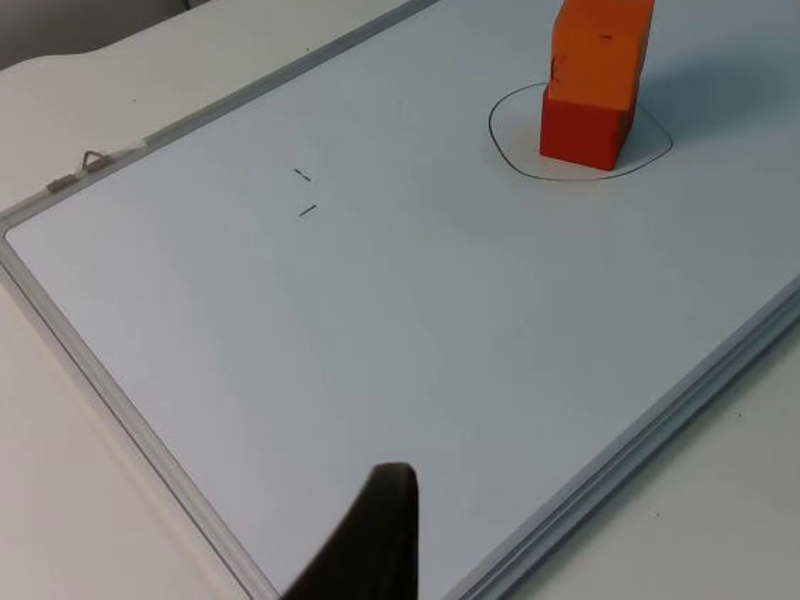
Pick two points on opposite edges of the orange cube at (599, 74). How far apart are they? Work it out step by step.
Real size ≈ 5.2 cm
Edge pixels: (551, 66), (639, 82)
Size in the image = √((639 - 551)² + (82 - 66)²) = 89 px
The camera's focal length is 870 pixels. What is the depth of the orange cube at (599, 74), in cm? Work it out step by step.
Depth = focal length · real size / size in the image = 870 · 5.2 / 89 = 50.8 cm
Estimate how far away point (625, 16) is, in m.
0.498
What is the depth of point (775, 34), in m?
0.656
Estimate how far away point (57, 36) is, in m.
0.749
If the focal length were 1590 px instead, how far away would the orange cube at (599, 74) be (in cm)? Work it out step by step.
Depth = focal length · real size / size in the image = 1590 · 5.2 / 89 = 92.9 cm
